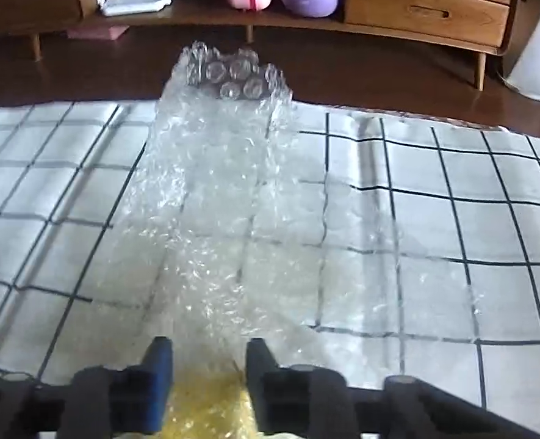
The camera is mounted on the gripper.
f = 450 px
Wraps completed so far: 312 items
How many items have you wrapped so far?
312 items
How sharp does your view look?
A bit soft and grainy
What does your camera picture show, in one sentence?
It shows my dark gripper over a strip of clear bubble wrap on a white cloth with a dark grid, with a wooden cabinet in the background.
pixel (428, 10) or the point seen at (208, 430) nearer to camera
the point seen at (208, 430)
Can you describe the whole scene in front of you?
A long piece of clear bubble wrap lies across a white cloth with a dark grid pattern, with something yellow at its near end between my dark gripper fingers. Behind the cloth there is a dark brown floor and a low wooden cabinet on legs. A few items, including something pink and something purple, are partly visible on the cabinet's shelf.
